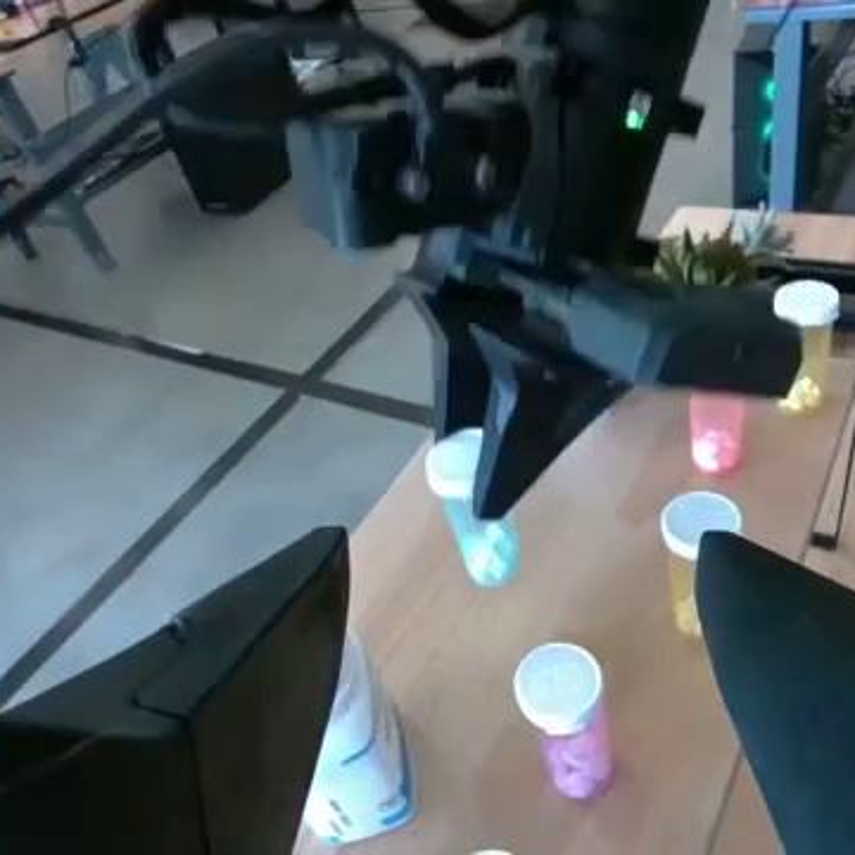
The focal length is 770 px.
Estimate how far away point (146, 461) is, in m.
2.120
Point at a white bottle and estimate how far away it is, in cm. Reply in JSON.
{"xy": [359, 806], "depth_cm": 25.1}
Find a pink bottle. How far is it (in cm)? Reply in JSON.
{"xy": [561, 687], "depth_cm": 23.1}
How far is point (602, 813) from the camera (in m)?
0.258
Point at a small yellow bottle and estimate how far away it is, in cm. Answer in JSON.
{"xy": [820, 298], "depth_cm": 34.1}
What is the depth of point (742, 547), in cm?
9.8
